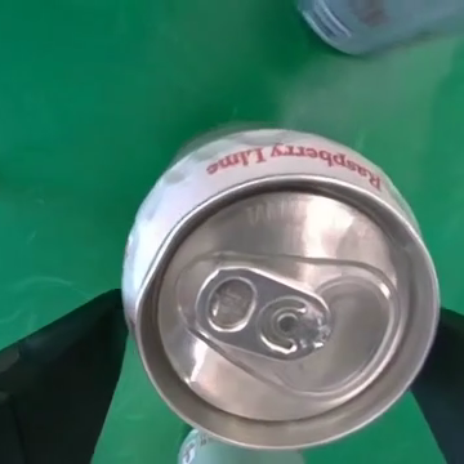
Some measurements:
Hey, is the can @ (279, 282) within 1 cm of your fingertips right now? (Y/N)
N
